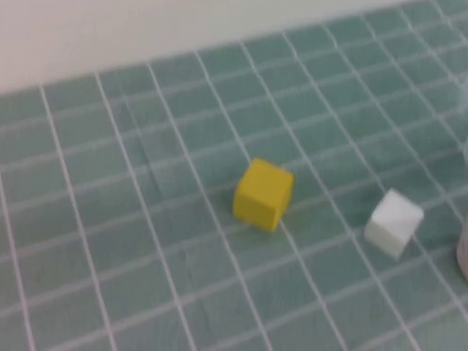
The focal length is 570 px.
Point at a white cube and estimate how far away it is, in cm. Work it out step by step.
Position in the image: (395, 219)
Opposite edges: (378, 247), (408, 199)
Size in pixels = sqrt((408 - 378)^2 + (247 - 199)^2) = 57 px
Real size ≈ 4.5 cm
Depth = focal length * real size / size in pixels = 570 * 4.5 / 57 = 45.0 cm
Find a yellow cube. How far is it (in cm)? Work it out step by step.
Position in the image: (263, 192)
Opposite edges: (250, 222), (275, 166)
Size in pixels = sqrt((275 - 250)^2 + (222 - 166)^2) = 61 px
Real size ≈ 4.9 cm
Depth = focal length * real size / size in pixels = 570 * 4.9 / 61 = 45.8 cm
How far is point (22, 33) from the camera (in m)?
0.491
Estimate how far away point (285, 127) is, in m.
0.538
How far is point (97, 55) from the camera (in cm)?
54.2
